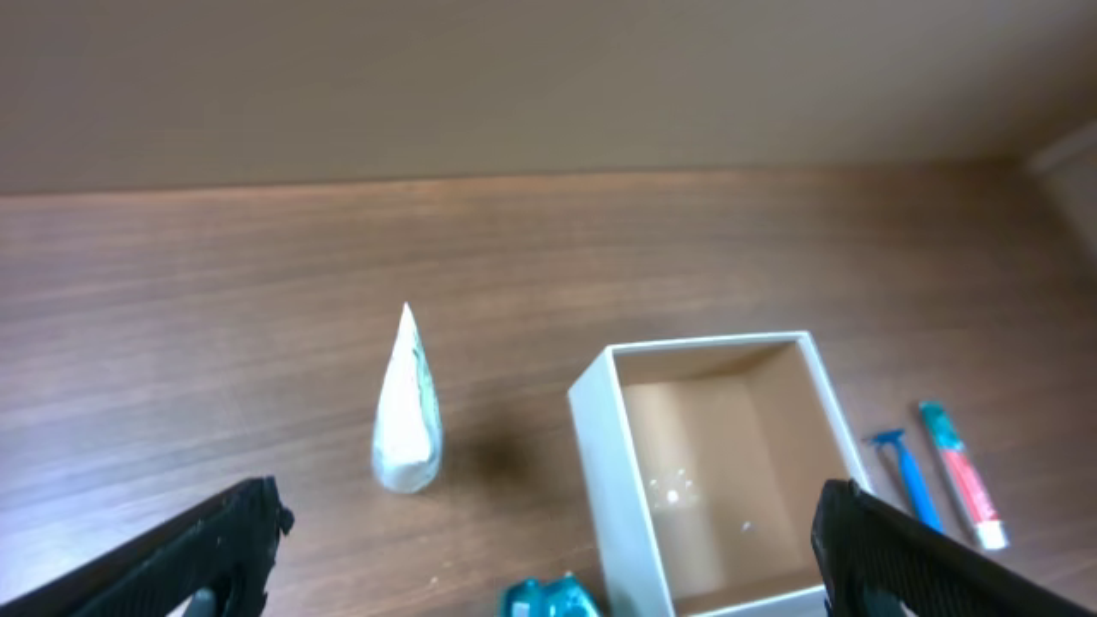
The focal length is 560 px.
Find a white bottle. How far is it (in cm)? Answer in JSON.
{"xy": [408, 422], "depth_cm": 27.5}
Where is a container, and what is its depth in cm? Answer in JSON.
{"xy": [713, 431], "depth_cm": 51.6}
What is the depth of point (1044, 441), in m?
0.61
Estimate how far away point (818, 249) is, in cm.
65.7
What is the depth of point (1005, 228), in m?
0.77
